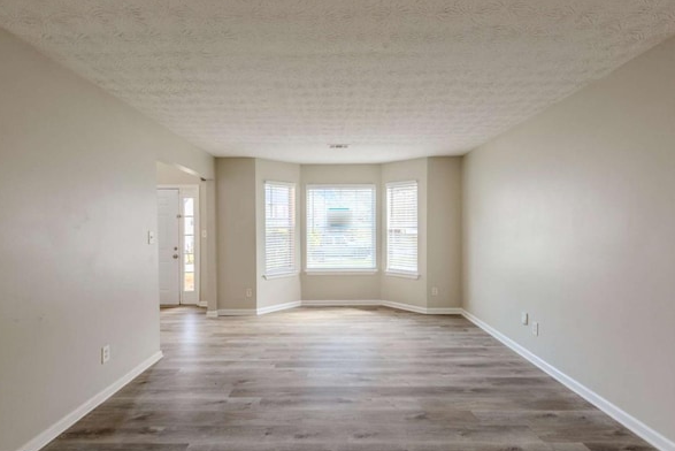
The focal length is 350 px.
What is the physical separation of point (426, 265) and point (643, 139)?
3365mm

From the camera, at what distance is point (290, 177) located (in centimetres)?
579

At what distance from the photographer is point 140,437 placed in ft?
7.23

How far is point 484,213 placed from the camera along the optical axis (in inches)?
178

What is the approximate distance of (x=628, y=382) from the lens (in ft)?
7.64

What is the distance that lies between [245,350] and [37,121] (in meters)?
2.71

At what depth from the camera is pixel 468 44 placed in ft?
6.92

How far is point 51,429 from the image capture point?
2166 millimetres

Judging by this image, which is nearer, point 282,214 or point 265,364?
point 265,364

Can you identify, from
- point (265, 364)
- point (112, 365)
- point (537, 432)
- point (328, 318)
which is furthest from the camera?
point (328, 318)

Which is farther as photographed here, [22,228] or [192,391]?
[192,391]

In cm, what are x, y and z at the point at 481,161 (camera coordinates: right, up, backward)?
(188, 83, -462)

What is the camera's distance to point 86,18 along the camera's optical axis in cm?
183

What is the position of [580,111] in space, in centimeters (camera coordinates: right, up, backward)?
(191, 90, -280)

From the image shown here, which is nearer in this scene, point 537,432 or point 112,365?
point 537,432

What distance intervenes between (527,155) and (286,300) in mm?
4015

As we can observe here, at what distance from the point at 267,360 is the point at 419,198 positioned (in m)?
3.32

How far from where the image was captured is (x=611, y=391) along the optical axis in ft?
8.10

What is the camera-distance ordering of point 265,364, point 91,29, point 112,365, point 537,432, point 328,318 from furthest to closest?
point 328,318, point 265,364, point 112,365, point 537,432, point 91,29

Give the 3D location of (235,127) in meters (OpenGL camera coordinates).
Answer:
(-1.07, 1.02, -3.68)

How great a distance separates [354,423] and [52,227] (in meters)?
2.36

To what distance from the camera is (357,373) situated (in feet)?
10.4

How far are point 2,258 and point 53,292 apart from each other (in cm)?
42
